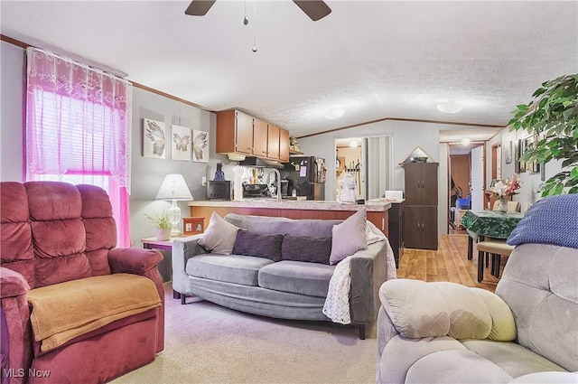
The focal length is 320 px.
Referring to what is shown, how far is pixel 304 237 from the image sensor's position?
3111mm

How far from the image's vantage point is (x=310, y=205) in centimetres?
365

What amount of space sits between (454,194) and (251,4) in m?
10.0

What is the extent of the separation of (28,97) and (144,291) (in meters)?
1.85

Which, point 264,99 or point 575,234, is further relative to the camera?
point 264,99

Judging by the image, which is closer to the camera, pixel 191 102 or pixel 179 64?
pixel 179 64

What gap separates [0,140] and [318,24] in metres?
2.65

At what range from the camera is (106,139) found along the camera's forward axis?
125 inches

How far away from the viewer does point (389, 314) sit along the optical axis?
1.42m

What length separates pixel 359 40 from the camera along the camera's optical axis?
120 inches

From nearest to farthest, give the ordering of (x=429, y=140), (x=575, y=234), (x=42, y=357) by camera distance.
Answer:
(x=575, y=234)
(x=42, y=357)
(x=429, y=140)

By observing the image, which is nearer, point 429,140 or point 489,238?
point 489,238

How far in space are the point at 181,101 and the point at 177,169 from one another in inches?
34.2

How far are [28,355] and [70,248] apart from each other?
0.78 meters

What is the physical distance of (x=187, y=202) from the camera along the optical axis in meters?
4.39

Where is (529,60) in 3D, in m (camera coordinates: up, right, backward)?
(1.23, 2.25, -3.03)

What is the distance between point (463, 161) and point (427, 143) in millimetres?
5641

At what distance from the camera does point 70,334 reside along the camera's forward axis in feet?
5.55

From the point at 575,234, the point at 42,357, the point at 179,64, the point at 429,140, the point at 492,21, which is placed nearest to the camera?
the point at 575,234

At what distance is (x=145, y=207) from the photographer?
3.72 m

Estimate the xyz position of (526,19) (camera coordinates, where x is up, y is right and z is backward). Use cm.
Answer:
(126, 173, -236)

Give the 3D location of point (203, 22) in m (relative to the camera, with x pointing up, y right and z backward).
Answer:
(1.34, -0.67, -2.55)

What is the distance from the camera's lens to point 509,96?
4180mm
